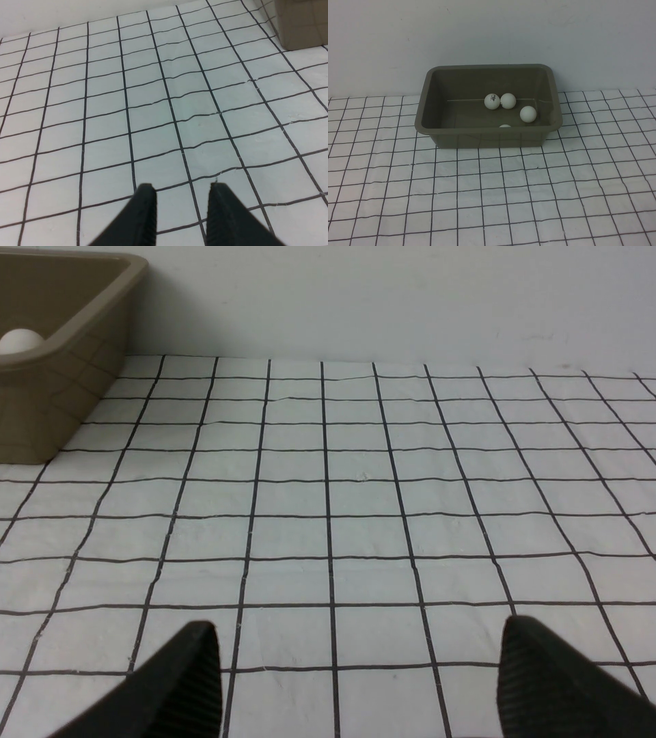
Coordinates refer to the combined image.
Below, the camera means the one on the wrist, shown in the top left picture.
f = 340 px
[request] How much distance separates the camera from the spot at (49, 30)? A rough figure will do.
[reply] 56 cm
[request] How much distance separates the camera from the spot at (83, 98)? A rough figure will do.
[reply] 41 cm
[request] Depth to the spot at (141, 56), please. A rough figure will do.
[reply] 46 cm
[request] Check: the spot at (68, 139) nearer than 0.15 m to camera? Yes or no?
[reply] no
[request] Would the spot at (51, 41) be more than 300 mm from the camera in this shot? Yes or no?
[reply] yes
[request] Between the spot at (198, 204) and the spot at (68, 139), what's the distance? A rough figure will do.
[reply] 16 cm
